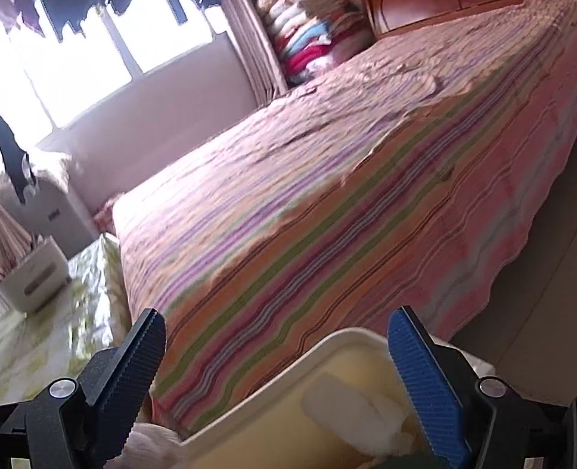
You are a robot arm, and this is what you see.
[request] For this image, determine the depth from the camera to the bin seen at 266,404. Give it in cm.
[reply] approximately 23.2 cm
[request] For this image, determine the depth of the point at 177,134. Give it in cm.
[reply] approximately 278.8 cm
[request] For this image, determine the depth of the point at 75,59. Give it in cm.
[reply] approximately 228.3 cm
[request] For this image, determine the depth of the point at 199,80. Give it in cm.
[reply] approximately 278.7 cm
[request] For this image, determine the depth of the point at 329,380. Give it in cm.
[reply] approximately 24.3 cm
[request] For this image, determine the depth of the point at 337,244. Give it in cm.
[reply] approximately 47.3 cm
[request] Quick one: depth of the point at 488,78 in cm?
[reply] approximately 62.3 cm
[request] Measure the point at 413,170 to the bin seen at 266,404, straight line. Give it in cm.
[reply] approximately 41.0 cm
